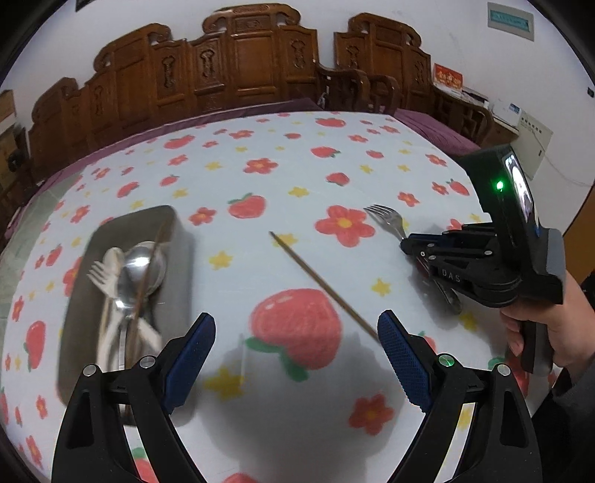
1. What is the depth value of the fork at pixel x=387, y=217?
26.3 cm
2. Tell me how far into the scene the surface at x=412, y=290 sits, measured from the camera.
21.2 cm
3. Checking: how far is the single brown chopstick at pixel x=321, y=283 from my camera right now?
21.8 cm
4. How much farther than the grey metal tray at pixel x=179, y=282 is the white cloth at pixel x=298, y=167 from the camera?
17.5 cm
5. Is the camera closer to the surface at x=428, y=119 than to the surface at x=311, y=357?
nope
6. how much further back is the surface at x=204, y=77 compared to the surface at x=206, y=390
71.7 cm
7. camera distance: the surface at x=281, y=148 less than the surface at x=427, y=298?
nope
